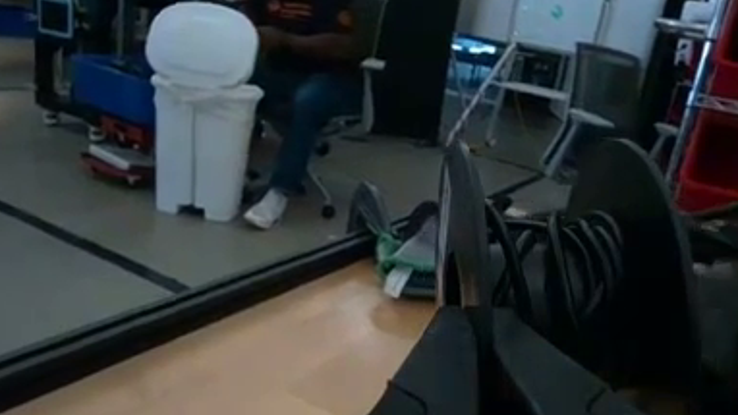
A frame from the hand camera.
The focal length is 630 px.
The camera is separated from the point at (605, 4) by 13.8 feet.
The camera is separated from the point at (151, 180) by 10.3 feet.
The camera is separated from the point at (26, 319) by 6.1 feet.
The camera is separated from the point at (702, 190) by 5.3 feet.
